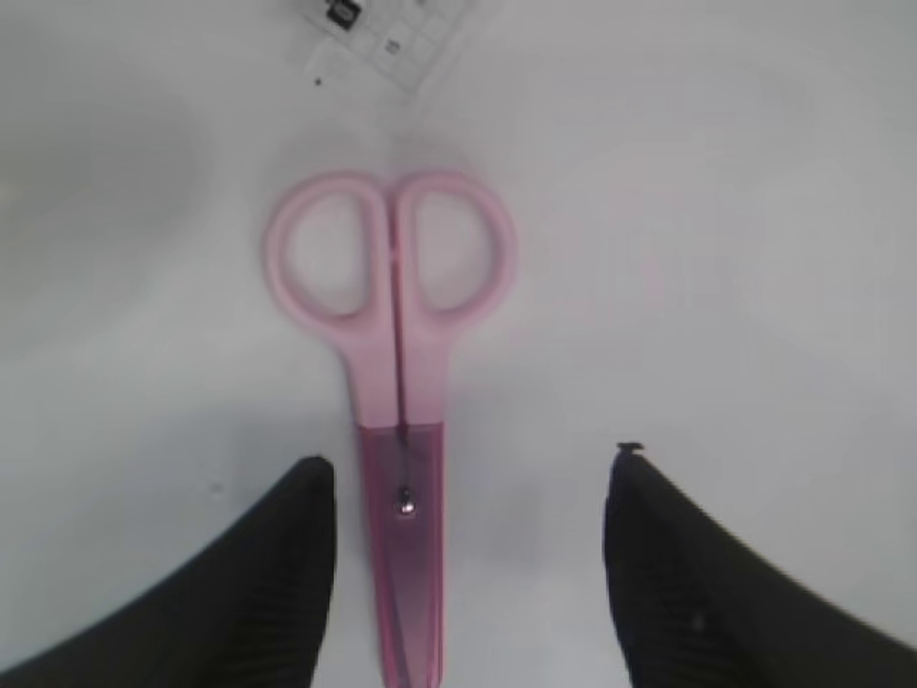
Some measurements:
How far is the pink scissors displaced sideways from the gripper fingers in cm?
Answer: 1.6 centimetres left
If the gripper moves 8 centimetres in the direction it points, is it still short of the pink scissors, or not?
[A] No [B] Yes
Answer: [A] No
